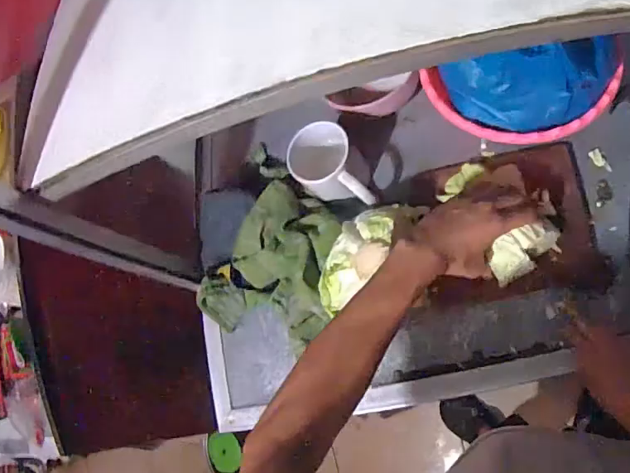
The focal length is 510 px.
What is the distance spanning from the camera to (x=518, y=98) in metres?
0.52

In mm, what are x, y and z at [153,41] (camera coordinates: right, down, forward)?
(-158, -170, 426)

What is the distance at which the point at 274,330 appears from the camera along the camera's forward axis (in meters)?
0.68

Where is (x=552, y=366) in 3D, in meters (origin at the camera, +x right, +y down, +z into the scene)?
(0.276, 0.157, 0.545)

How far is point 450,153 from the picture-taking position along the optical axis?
76.9cm

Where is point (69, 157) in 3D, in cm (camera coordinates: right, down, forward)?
(-23.9, -7.3, 44.0)

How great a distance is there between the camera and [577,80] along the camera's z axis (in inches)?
19.89

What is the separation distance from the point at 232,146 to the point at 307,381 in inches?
17.99

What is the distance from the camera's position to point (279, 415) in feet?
1.30

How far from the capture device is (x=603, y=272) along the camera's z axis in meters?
0.52

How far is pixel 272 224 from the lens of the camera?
622mm

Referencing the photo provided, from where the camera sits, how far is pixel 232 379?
0.69m

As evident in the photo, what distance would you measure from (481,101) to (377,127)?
173mm

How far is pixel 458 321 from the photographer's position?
579 millimetres
